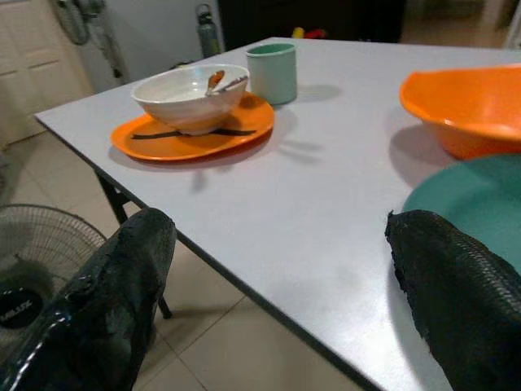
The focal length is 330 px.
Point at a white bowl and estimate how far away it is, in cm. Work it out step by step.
Location: (181, 109)
Opposite edges: (140, 104), (240, 97)
Size in the image = sqrt((240 - 140)^2 + (104 - 97)^2) = 100 px
Real size: about 12.2 cm
Distance = focal length * real size / size in the image = 330 * 12.2 / 100 = 40.3 cm
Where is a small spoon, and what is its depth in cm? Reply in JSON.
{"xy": [216, 77], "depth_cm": 44.4}
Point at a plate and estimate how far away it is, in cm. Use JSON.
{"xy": [254, 114], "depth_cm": 46.8}
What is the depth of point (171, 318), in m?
0.984
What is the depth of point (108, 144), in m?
0.478
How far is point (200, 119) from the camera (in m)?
0.411
